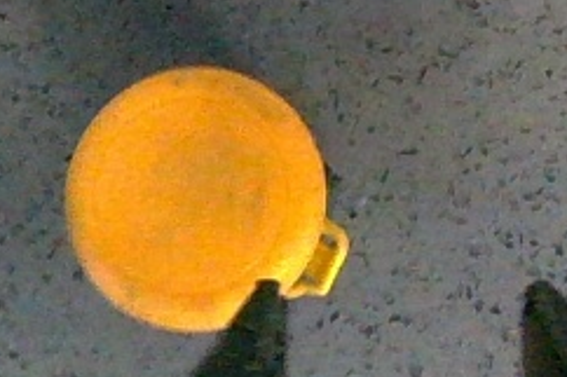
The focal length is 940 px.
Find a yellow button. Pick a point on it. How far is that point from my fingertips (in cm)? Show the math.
Where the fingertips would meet: pixel (402, 309), depth: about 10.0 cm
Yellow button: pixel (195, 172), depth: about 13.0 cm
Forward = object depth - fingertip depth = 13.0 - 10.0 = 3.0 cm
Right of the fingertips: about -2.6 cm
Down from the fingertips: about -1.2 cm
Total distance = sqrt(forward^2 + right^2 + down^2) = sqrt(3.0^2 + (-2.6)^2 + (-1.2)^2) = 4.1 cm
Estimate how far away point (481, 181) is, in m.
0.20
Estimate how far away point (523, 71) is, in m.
0.21
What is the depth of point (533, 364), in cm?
9.4
